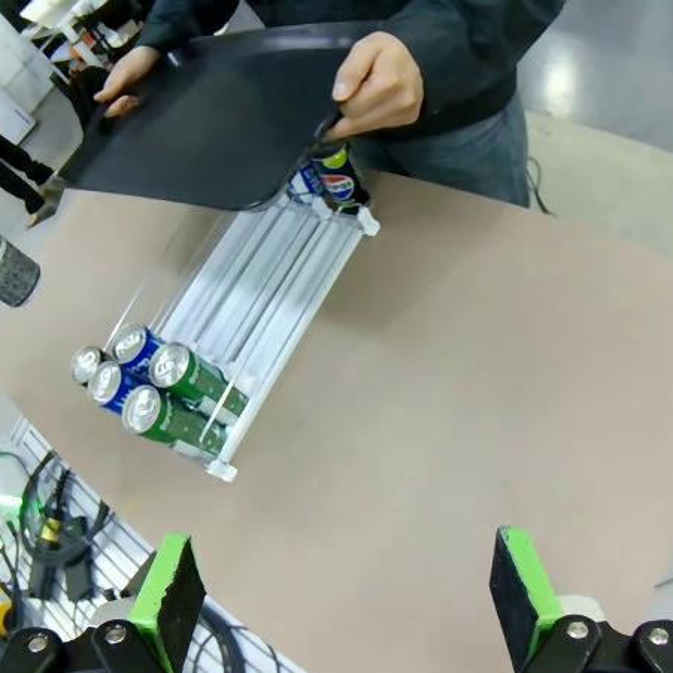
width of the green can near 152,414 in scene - 4.5 cm
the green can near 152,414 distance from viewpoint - 52.8 cm
